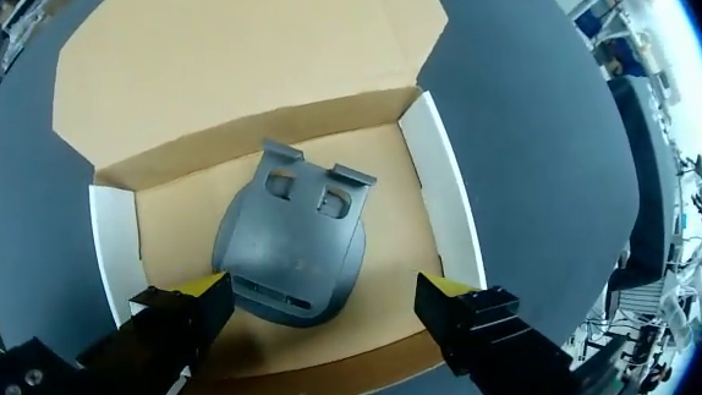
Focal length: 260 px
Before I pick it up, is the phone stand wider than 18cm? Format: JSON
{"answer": false}
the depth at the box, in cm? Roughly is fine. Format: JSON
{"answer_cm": 14}
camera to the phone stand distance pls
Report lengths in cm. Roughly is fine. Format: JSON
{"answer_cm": 14}
